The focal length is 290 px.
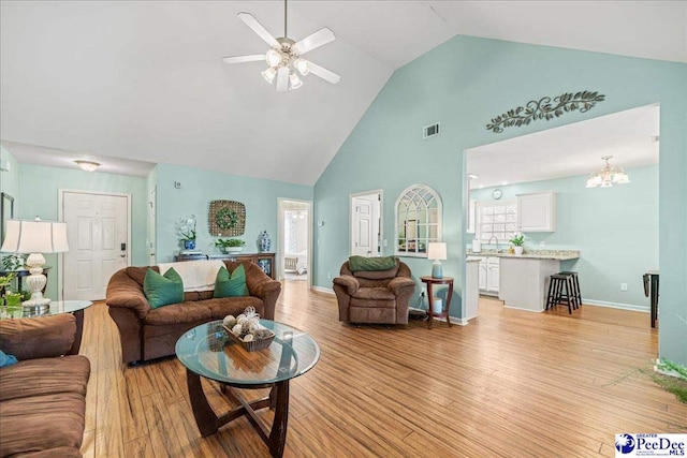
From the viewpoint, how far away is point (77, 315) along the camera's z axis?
2.53 m

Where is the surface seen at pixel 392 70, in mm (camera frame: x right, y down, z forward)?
(881, -2867, 5223)

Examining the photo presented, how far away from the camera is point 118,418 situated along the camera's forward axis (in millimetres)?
2002

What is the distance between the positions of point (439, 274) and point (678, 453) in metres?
2.96

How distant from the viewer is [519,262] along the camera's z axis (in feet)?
17.1

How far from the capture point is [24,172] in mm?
4883

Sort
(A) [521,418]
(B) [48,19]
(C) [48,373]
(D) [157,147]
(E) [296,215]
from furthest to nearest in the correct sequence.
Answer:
(E) [296,215] → (D) [157,147] → (B) [48,19] → (A) [521,418] → (C) [48,373]

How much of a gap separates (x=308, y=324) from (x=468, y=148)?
11.3 feet

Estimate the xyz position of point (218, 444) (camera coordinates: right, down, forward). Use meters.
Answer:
(-0.77, 1.32, 1.77)

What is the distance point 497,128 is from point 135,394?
4845 mm

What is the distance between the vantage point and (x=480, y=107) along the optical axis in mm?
4047

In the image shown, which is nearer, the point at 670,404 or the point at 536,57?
the point at 670,404

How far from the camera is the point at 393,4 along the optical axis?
3475 mm

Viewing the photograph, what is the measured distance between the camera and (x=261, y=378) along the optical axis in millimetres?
1596

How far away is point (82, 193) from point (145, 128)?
2.32m

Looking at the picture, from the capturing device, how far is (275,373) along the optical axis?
5.41 feet

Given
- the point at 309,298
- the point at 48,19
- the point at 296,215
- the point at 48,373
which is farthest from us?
the point at 296,215

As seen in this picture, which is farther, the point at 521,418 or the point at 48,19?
the point at 48,19

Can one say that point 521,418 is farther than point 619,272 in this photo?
No

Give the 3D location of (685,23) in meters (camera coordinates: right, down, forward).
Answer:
(2.52, -1.52, 2.13)

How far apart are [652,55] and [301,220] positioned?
8.56m

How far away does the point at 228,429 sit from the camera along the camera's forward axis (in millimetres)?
1915

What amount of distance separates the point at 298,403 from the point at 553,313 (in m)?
4.66
